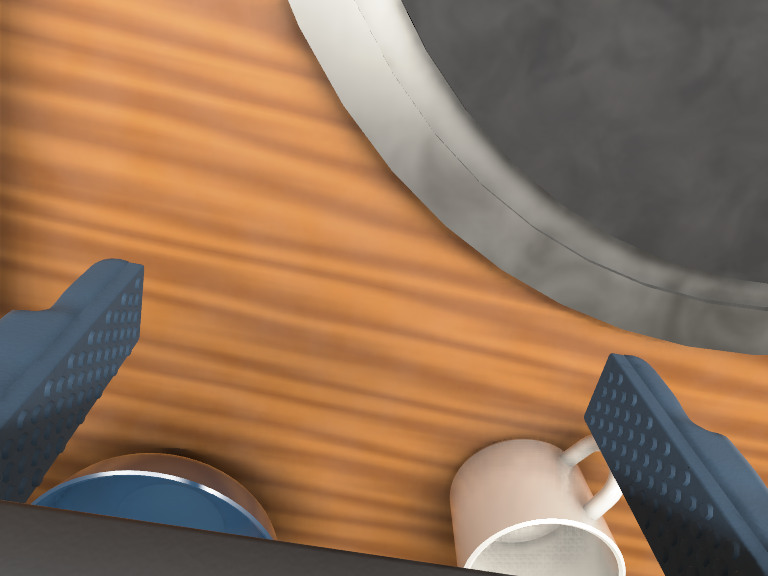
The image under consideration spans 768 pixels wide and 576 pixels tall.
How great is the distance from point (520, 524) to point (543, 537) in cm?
11.8

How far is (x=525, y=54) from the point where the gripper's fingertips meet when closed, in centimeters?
21.7

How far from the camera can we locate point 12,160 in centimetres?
35.5

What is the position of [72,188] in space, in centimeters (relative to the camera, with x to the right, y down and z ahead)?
(-17.9, -5.7, 36.2)

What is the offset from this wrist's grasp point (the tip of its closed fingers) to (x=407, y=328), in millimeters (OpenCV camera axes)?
(16, 12, 249)

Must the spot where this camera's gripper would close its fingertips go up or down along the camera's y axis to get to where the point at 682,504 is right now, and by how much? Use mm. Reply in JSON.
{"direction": "down", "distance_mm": 26}

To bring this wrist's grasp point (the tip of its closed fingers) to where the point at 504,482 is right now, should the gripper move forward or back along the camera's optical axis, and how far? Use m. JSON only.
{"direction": "forward", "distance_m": 0.245}

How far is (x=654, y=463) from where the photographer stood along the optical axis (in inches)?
4.93

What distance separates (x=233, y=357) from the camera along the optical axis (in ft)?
1.34

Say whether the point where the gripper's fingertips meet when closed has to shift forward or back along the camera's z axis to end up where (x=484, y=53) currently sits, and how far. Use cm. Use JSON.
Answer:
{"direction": "forward", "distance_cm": 15.9}

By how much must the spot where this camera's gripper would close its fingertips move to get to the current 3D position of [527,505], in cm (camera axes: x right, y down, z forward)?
(8.6, 11.5, 22.2)

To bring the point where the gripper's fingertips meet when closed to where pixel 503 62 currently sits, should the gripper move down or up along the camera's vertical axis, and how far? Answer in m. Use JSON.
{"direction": "up", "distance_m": 0.126}

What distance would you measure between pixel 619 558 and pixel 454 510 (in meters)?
0.11

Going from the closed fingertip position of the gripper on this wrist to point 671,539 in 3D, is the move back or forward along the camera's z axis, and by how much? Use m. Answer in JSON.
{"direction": "back", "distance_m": 0.037}

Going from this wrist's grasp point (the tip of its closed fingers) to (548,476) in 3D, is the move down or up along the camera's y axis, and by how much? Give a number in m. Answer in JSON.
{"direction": "down", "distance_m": 0.105}

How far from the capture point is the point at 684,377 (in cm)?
41.9

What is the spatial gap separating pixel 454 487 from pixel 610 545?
0.11m

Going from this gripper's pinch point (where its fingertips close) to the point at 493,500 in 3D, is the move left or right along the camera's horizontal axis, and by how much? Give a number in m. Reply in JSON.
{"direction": "right", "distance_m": 0.069}

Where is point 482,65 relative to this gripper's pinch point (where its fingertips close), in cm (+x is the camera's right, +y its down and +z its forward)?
(5.0, -12.4, 16.1)

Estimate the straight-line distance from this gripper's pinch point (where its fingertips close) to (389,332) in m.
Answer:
0.25
